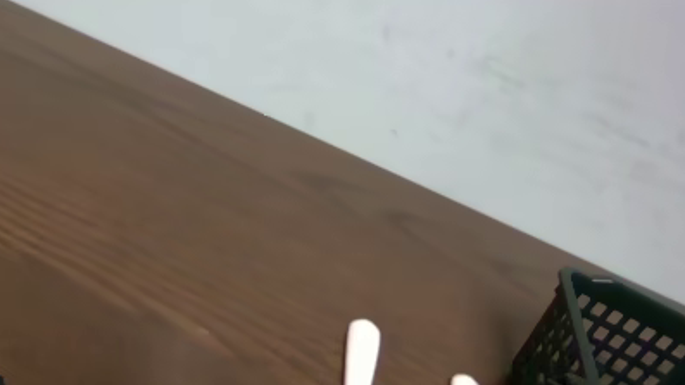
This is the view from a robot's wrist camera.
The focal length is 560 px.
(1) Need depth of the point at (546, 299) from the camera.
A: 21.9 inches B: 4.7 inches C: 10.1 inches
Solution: A
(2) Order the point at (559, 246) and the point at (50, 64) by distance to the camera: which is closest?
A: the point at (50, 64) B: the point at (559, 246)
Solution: A
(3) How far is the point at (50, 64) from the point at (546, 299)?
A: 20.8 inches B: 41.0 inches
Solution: A
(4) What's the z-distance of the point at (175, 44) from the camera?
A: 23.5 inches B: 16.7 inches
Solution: A
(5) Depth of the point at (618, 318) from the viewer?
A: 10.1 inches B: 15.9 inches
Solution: B
